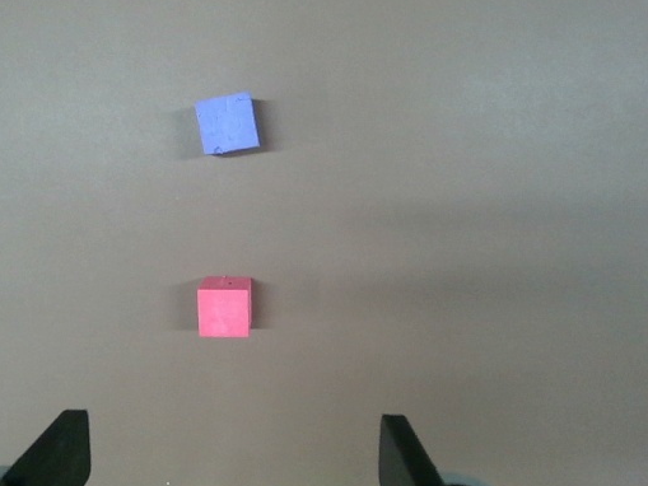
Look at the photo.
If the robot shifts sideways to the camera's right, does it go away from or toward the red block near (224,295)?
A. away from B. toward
A.
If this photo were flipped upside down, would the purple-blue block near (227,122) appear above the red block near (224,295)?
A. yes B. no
B.
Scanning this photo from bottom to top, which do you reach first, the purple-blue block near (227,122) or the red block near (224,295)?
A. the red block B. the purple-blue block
A.
